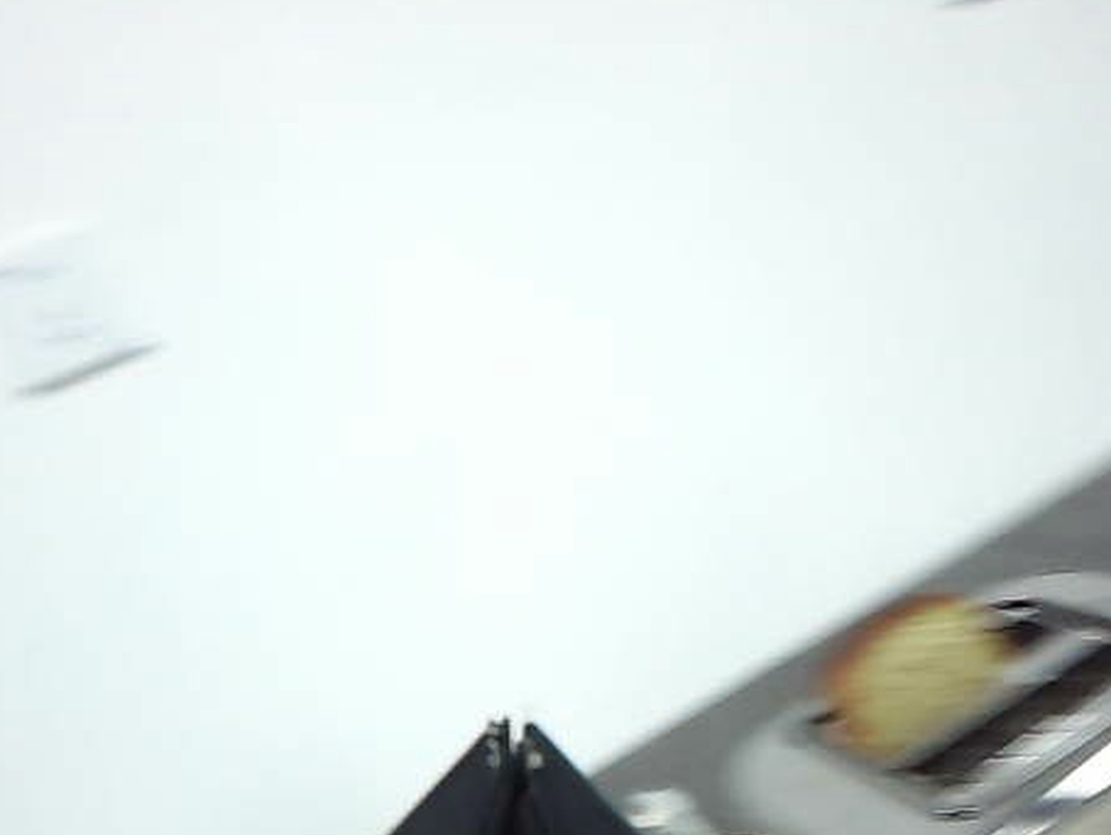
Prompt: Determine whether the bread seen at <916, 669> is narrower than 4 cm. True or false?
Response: False

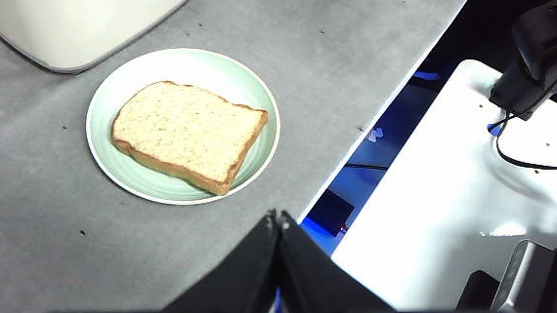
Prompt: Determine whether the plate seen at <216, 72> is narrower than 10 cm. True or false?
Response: False

